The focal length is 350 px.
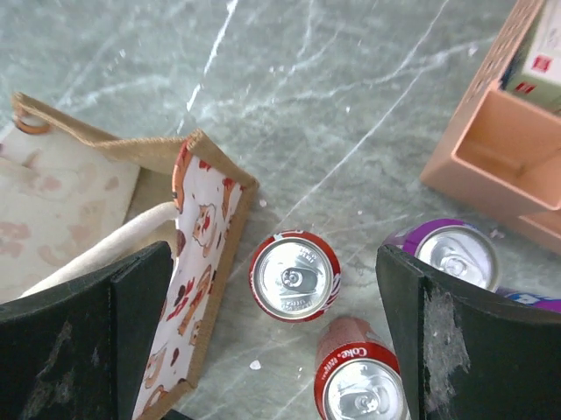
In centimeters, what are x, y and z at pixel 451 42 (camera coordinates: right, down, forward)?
(17.2, -17.2, 35.6)

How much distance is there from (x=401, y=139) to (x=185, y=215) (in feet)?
0.775

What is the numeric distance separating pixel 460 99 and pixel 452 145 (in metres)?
0.110

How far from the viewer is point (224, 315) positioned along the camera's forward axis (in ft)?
1.123

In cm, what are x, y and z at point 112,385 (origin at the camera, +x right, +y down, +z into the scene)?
(-5.1, 5.2, 10.0)

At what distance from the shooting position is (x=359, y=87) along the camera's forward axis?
14.13 inches

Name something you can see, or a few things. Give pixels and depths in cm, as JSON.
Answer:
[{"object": "red can", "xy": [294, 276], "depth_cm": 22.7}, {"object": "canvas bag", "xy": [206, 236], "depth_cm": 26.4}, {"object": "purple can", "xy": [454, 255], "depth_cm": 22.3}, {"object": "orange perforated file organizer", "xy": [491, 149], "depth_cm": 32.8}]

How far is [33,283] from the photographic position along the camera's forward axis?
0.841ft

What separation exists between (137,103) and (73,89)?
8.1 cm

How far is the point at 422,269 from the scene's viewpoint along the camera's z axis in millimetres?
107

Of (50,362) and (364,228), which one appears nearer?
(50,362)

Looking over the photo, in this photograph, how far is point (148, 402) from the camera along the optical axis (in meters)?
0.236

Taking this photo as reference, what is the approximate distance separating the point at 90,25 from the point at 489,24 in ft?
1.451

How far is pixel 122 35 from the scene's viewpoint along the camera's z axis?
1.287ft

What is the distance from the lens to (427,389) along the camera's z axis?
0.093 meters

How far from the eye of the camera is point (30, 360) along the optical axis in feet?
0.229

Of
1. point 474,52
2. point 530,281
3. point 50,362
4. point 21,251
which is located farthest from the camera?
point 474,52

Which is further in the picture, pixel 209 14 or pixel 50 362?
pixel 209 14
